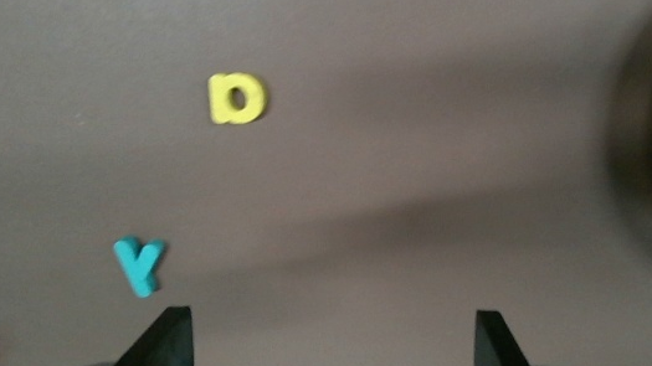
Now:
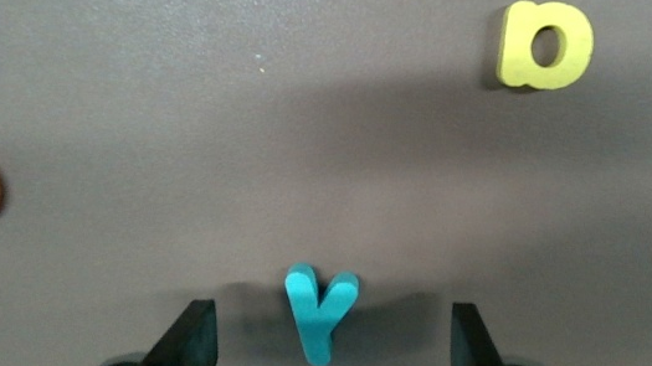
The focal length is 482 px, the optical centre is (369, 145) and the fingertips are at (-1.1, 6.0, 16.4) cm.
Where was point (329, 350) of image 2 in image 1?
[149, 286]
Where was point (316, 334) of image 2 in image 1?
[137, 277]
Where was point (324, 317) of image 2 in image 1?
[140, 267]
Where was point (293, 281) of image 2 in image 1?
[118, 247]
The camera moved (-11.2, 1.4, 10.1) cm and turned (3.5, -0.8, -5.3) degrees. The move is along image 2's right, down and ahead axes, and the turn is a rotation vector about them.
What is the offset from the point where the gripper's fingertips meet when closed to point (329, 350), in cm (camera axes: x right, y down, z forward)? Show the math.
Match in image 1: (149, 286)
Lens distortion: small
Corrected for the turn = (149, 286) rotated by (-3.5, 0.8, 5.3) degrees = (139, 296)
Parallax in x = 139 − 329 = -190 px
Pixels from centre = 139 − 369 = -230 px
Depth = (focal length × move right − pixels from centre × move ahead) ÷ parallax = (482 × (-11.2) − (-230) × 10.1) ÷ (-190) = (-5398.4 − (-2323)) ÷ (-190) = -3075.4 ÷ (-190) = 16.2 cm
Right of the camera = (x − centre x) × depth ÷ focal length = (329 − 369) × 16.2 ÷ 482 = -1.3 cm
Down from the camera = (y − centre y) × depth ÷ focal length = (350 − 145) × 16.2 ÷ 482 = 6.9 cm
Offset = (right, down, depth) − fingertips = (-1.3, 6.9, 16.2) − (-1.1, 6.0, 16.4) = (-0.2, 0.9, -0.2) cm
Would the fingertips close on that exact spot? yes
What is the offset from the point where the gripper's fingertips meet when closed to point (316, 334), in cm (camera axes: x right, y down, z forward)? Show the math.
Match in image 1: (137, 277)
Lens distortion: small
Corrected for the turn = (137, 277) rotated by (-3.5, 0.8, 5.3) degrees = (129, 286)
Parallax in x = 129 − 316 = -187 px
Pixels from centre = 129 − 369 = -240 px
Depth = (focal length × move right − pixels from centre × move ahead) ÷ parallax = (482 × (-11.2) − (-240) × 10.1) ÷ (-187) = (-5398.4 − (-2424)) ÷ (-187) = -2974.4 ÷ (-187) = 15.9 cm
Right of the camera = (x − centre x) × depth ÷ focal length = (316 − 369) × 15.9 ÷ 482 = -1.7 cm
Down from the camera = (y − centre y) × depth ÷ focal length = (334 − 145) × 15.9 ÷ 482 = 6.2 cm
Offset = (right, down, depth) − fingertips = (-1.7, 6.2, 15.9) − (-1.1, 6.0, 16.4) = (-0.6, 0.2, -0.5) cm
Would the fingertips close on that exact spot? yes
